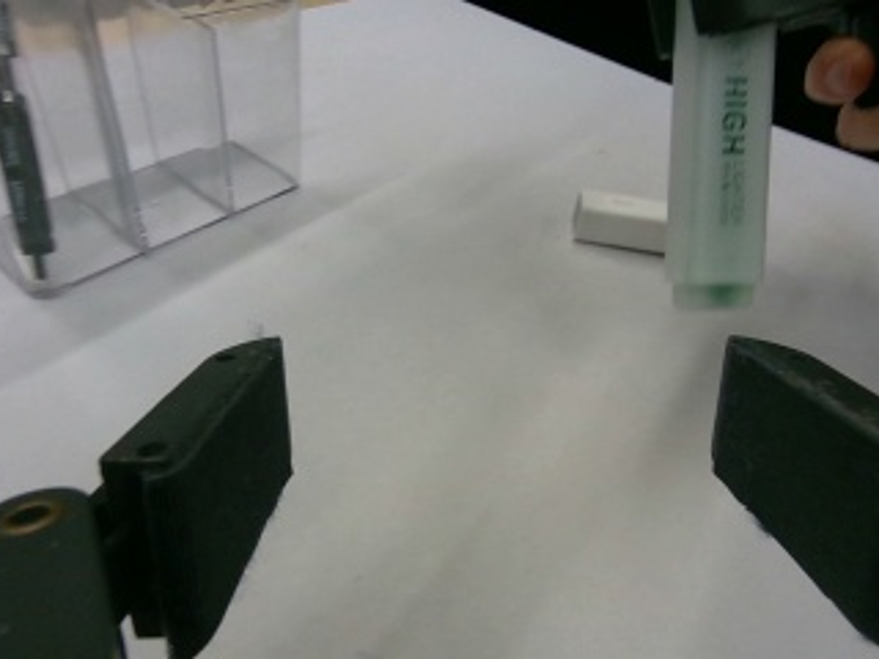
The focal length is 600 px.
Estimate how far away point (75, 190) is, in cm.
20.1
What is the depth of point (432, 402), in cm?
21.0
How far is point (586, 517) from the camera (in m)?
0.186
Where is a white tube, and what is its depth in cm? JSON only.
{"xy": [723, 64], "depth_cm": 14.7}
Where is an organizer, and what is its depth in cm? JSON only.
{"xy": [103, 111], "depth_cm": 19.4}
